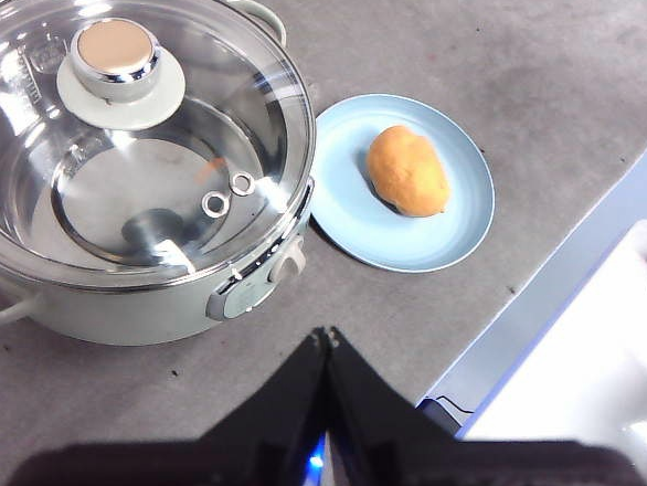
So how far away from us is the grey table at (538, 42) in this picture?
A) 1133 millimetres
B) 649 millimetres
B
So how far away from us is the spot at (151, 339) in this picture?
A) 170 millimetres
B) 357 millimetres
B
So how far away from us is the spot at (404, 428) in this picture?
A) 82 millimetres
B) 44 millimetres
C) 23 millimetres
A
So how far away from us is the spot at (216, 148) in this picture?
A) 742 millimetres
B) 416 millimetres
B
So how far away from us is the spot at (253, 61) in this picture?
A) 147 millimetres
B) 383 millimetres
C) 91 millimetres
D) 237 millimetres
B
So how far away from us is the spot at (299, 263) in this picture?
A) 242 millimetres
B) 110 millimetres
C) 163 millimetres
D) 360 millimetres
D
